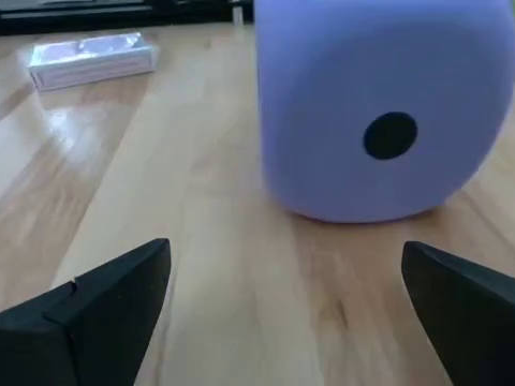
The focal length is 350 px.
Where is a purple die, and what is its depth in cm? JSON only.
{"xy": [387, 73], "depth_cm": 9.7}
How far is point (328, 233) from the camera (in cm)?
13.6
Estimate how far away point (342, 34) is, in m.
0.09
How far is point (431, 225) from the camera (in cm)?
13.7
